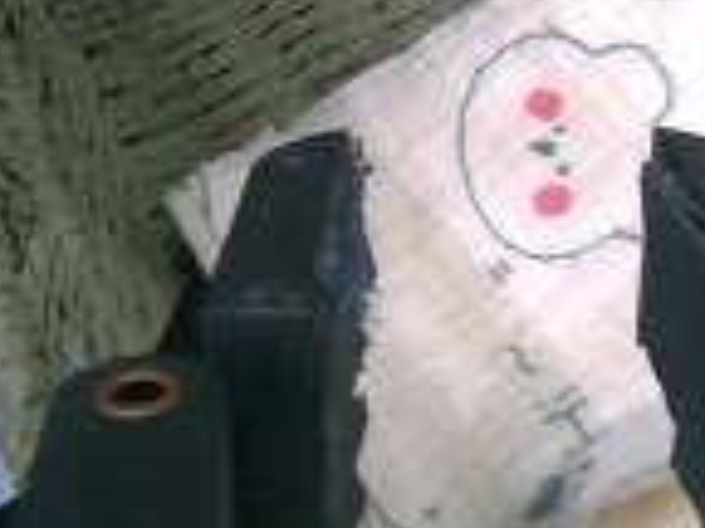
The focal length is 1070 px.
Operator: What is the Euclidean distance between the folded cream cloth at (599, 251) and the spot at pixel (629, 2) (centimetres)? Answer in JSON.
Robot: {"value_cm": 6.2}
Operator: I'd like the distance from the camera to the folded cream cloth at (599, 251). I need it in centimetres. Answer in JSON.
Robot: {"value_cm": 21.0}
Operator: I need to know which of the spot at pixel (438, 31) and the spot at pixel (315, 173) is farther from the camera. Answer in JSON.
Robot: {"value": "spot at pixel (438, 31)"}
